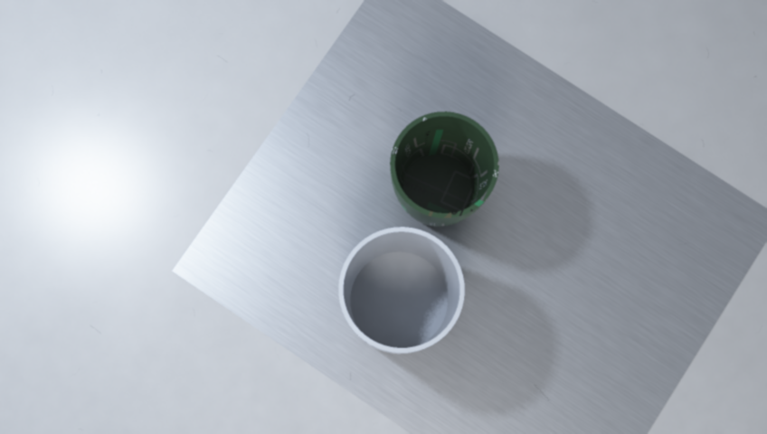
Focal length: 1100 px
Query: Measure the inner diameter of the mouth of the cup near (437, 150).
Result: 7.1 centimeters
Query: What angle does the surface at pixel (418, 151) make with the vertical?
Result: 8 deg
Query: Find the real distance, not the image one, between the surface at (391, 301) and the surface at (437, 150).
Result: 12.5 centimeters
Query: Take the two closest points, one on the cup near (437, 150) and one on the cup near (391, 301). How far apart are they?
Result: 1.2 centimeters
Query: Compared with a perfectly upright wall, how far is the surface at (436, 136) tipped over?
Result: 6 deg
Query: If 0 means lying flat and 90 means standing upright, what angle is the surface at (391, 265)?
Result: 0 deg
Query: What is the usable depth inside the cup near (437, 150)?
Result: 9.0 centimeters
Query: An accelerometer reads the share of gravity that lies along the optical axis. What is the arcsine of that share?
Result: 81 deg
